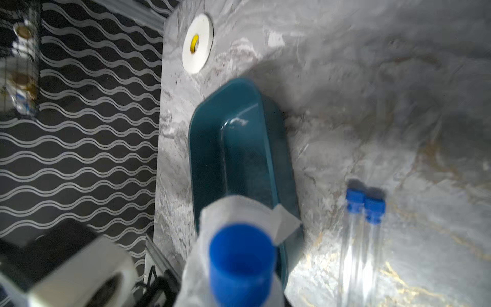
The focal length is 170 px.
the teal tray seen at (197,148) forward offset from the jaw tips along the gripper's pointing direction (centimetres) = 20
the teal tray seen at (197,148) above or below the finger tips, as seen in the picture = above
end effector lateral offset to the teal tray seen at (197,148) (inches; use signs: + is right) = -3
